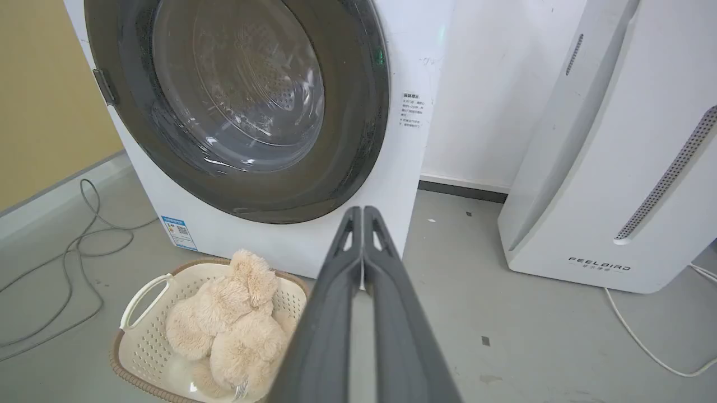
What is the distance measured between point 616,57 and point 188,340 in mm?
880

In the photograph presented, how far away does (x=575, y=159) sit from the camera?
1.796ft

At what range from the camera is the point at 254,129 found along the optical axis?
51.3 centimetres

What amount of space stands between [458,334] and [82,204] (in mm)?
1268

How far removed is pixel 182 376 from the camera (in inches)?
19.08

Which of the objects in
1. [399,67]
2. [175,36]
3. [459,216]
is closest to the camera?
[399,67]

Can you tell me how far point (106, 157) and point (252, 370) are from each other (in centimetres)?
108.5

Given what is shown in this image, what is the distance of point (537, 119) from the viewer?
0.81 meters

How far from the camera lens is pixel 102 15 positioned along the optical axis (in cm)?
38.5

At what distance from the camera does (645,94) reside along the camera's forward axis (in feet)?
1.39

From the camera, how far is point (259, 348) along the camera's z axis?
467mm

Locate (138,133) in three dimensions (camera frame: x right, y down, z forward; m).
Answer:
(-0.402, -0.117, 0.495)

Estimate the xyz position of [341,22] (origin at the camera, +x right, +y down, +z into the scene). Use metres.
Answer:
(-0.017, -0.199, 0.311)

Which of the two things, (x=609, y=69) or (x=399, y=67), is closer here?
(x=399, y=67)

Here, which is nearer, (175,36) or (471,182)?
(175,36)

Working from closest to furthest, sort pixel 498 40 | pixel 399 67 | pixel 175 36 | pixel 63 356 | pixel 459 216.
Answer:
pixel 399 67 → pixel 175 36 → pixel 63 356 → pixel 498 40 → pixel 459 216

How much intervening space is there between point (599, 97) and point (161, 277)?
2.847 feet

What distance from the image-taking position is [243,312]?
0.50m

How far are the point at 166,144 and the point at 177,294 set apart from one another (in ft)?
0.96

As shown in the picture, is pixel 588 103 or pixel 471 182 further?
pixel 471 182

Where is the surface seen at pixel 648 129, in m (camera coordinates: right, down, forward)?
(0.501, -0.116, 0.449)

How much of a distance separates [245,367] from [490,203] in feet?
3.00

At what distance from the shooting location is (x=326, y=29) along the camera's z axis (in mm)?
324
